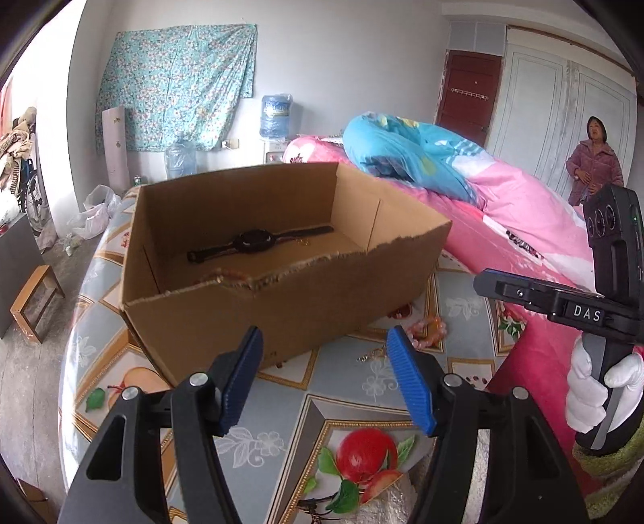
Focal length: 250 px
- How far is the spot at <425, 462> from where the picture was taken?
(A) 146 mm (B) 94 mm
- A
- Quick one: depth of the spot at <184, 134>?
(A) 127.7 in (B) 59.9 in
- B
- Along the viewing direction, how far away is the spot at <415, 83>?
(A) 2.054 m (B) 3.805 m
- A
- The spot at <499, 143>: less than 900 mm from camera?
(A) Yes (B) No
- B
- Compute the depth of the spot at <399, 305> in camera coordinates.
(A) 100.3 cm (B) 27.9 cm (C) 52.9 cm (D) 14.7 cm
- B
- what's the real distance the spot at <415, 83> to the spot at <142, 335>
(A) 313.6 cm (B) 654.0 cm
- A
